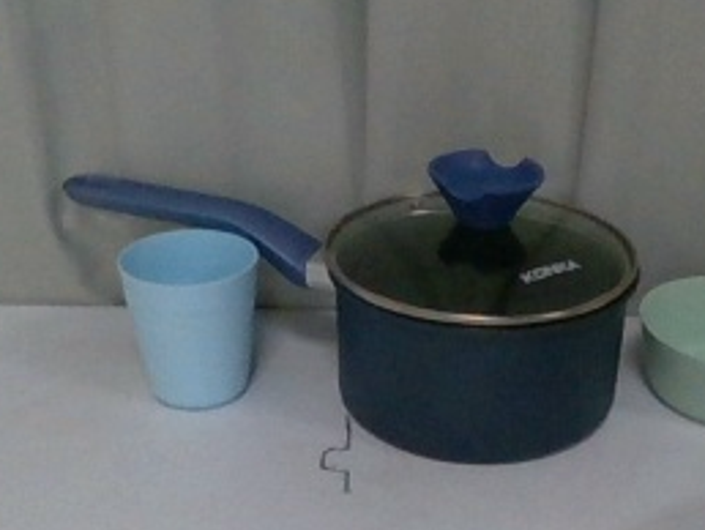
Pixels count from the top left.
Distance between the spot at (638, 94) and the spot at (162, 64) please
Give it in mm.
Answer:
Straight line: 269 mm.
What is the true 3D distance from the spot at (405, 509) to the spot at (260, 132), in mm?
Answer:
About 244 mm apart.
From where the camera sits, does the spot at (577, 337) lie nearer than the spot at (162, 64)?
Answer:
Yes
Check: the spot at (405, 509) nearer than 800 mm to camera?
Answer:
Yes
Give me the depth of the spot at (542, 331). Give it in mm.
Answer:
The camera is 530 mm from the spot at (542, 331).
Tell me the distance from the viewpoint to the spot at (189, 56). Give it in mm.
Answer:
I'd say 630 mm.
From this vantage point, how far off is the spot at (260, 132), in mm?
Answer:
Looks like 652 mm.
Find the distance between the spot at (638, 94) and the camera. Give it in mm.
Answer:
Its depth is about 627 mm.
